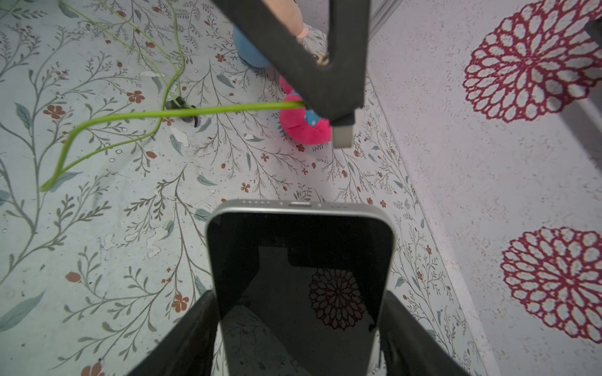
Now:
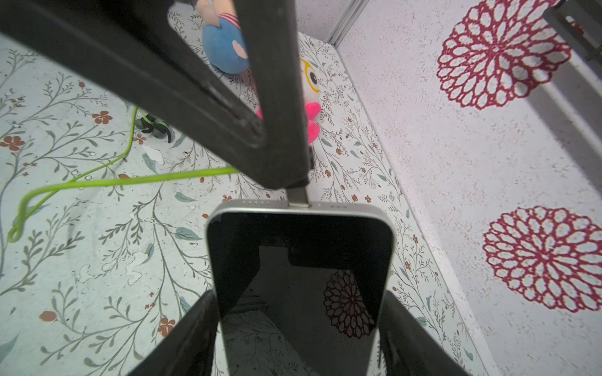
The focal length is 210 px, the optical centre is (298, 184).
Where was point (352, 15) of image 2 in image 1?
[379, 21]
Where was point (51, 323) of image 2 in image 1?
[75, 284]
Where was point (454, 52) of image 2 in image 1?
[483, 62]
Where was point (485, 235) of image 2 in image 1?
[504, 253]
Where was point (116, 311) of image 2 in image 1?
[134, 282]
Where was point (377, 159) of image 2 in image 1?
[395, 166]
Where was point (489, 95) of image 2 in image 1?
[518, 108]
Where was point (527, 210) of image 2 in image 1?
[552, 230]
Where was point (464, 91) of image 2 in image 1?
[491, 103]
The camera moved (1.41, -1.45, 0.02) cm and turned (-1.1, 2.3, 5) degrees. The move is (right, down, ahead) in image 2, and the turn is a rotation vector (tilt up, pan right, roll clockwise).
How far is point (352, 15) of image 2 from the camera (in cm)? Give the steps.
Same point in image 1: (379, 21)
Lens distortion: small, but non-square pixels can throw off triangulation
Depth: about 66.9 cm
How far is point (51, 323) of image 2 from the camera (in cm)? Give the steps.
Same point in image 1: (75, 284)
Lens distortion: small, but non-square pixels can throw off triangulation
Depth: about 18.0 cm
